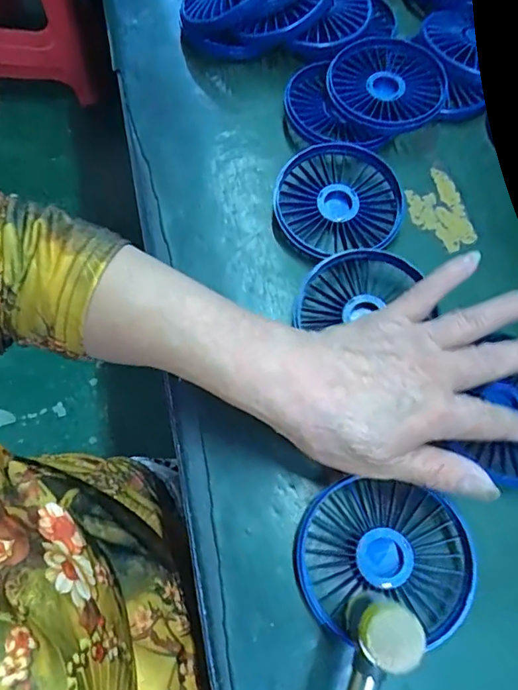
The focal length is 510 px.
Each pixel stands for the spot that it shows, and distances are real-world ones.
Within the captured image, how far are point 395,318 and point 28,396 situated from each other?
0.982 m

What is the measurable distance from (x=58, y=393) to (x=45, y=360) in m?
0.073

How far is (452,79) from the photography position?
0.395 m

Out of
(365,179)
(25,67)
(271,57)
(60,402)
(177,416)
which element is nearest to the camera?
(177,416)

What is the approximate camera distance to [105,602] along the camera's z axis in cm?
22.1

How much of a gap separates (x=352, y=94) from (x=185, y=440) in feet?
0.960

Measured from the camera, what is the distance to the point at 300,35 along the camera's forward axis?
1.332 feet

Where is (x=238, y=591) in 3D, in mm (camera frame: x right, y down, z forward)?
(-11, 129, 268)

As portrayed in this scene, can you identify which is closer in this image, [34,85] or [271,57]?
[271,57]

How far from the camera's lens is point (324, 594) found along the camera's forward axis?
10.69 inches

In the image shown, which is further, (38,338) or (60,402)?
(60,402)

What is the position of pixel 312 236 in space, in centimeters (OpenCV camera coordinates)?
(3.7, -7.5, 35.5)

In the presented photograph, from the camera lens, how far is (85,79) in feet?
4.146

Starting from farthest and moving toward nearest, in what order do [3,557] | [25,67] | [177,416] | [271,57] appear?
[25,67] > [271,57] > [177,416] > [3,557]

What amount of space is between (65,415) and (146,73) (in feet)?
2.512

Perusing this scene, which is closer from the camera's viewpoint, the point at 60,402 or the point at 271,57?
the point at 271,57

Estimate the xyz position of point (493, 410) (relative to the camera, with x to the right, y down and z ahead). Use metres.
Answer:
(0.122, 0.034, 0.268)

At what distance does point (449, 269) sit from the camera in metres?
0.284

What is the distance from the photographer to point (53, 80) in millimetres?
1236

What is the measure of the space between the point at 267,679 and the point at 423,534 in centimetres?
10.8

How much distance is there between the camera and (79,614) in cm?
20.4

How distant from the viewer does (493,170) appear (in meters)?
0.389
